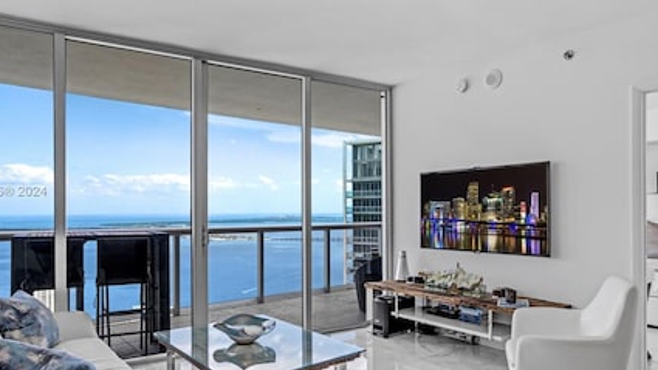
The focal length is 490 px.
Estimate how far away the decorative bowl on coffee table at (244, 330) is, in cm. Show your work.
Endpoints: (215, 329), (275, 321)
Actual size ~ 38.3 cm
Apparent size = sqrt((275 - 215)**2 + (329 - 321)**2) = 61 px
Depth = focal length * actual size / apparent size = 490 * 38.3 / 61 = 307.7 cm
